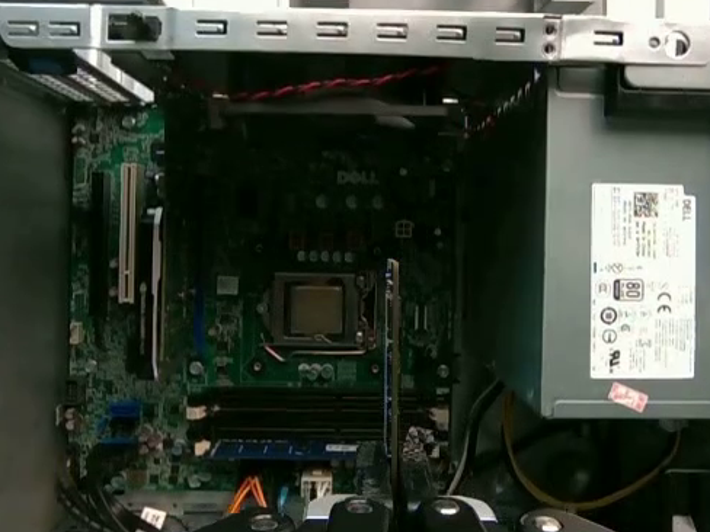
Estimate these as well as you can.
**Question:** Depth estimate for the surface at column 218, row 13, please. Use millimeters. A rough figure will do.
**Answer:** 206

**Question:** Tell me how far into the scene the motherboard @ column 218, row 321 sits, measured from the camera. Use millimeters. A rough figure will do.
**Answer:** 368

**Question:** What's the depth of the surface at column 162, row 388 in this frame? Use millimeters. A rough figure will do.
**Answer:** 368

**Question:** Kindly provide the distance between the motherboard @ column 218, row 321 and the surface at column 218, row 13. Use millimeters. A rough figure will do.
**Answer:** 209

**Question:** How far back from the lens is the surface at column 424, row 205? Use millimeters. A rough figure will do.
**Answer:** 368

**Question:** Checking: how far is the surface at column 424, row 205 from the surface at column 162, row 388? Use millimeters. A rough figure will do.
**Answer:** 203

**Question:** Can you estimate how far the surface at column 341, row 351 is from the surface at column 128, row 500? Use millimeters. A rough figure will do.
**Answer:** 162

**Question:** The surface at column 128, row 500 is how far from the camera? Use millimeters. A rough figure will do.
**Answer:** 365

